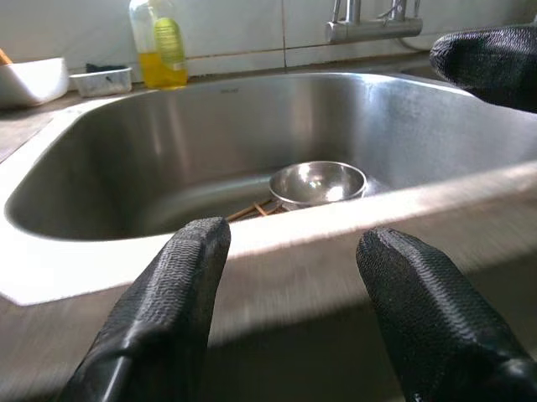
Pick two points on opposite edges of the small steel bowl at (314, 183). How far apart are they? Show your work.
True size ≈ 14.5 cm
Opposite edges: (271, 191), (364, 175)
Size in pixels = √((364 − 271)² + (191 − 175)²) = 94 px
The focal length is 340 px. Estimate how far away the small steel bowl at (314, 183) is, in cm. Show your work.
Depth = focal length × true size ÷ size in pixels = 340 × 14.5 ÷ 94 = 52.4 cm
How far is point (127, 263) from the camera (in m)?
0.14
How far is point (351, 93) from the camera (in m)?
0.56
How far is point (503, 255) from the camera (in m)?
0.13
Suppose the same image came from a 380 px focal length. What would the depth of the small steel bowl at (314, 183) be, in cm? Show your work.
Depth = focal length × true size ÷ size in pixels = 380 × 14.5 ÷ 94 = 58.6 cm
